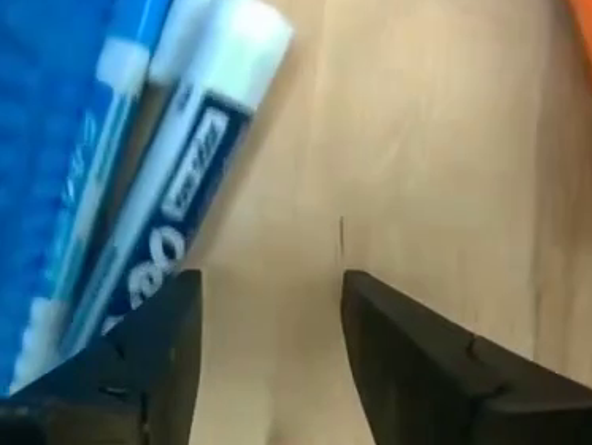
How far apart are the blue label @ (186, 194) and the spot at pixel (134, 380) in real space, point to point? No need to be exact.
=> 50 mm
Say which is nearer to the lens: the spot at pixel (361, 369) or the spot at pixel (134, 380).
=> the spot at pixel (134, 380)
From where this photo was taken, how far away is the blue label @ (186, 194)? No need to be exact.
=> 103 mm
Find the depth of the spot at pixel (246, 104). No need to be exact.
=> 102 mm
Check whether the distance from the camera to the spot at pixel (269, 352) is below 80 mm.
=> no
